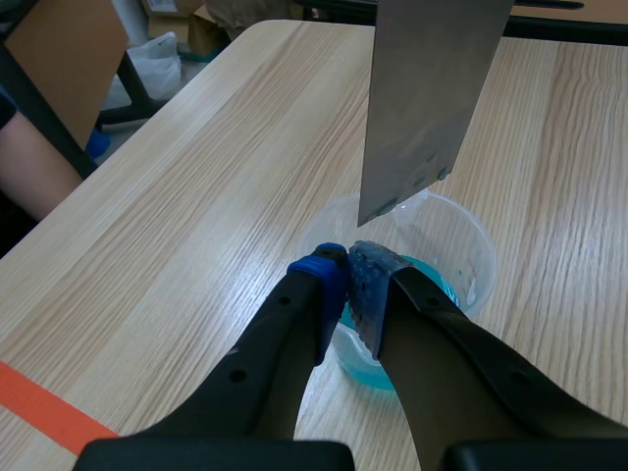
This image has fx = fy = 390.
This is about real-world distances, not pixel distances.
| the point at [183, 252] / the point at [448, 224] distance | 8.3 in |
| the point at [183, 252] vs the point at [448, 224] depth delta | 4.3 in |
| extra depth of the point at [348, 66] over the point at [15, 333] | 6.6 in |
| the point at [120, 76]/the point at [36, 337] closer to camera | the point at [36, 337] |
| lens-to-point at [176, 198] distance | 14.0 in |
